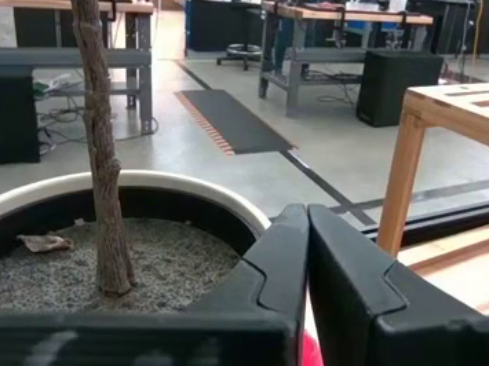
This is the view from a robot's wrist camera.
- How far is the white pot at column 76, row 183 from my fingertips?
- roughly 24.3 cm
